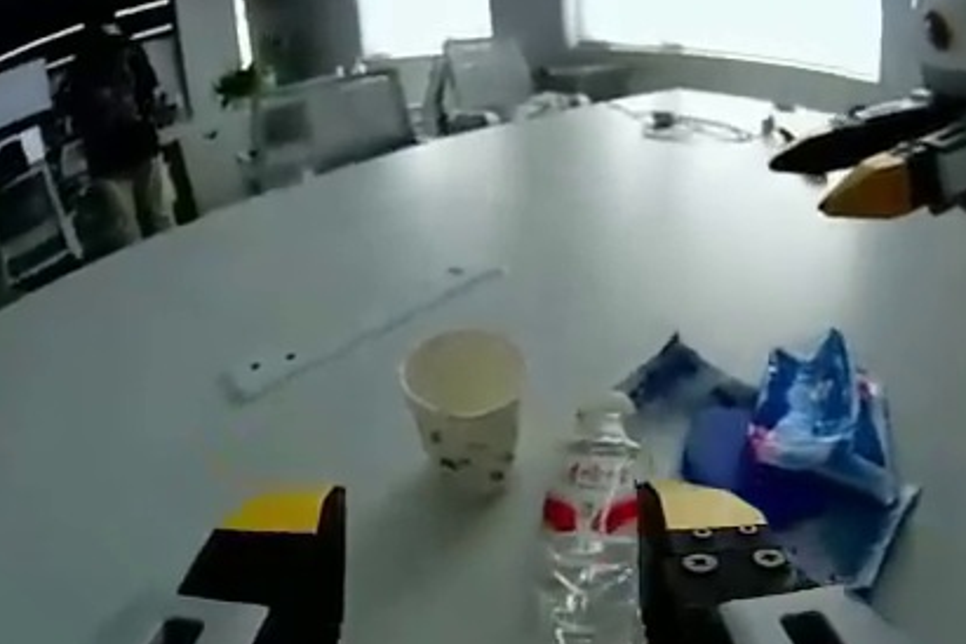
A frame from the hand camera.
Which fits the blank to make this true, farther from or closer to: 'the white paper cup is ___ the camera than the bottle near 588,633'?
farther from
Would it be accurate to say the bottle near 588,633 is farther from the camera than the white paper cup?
no
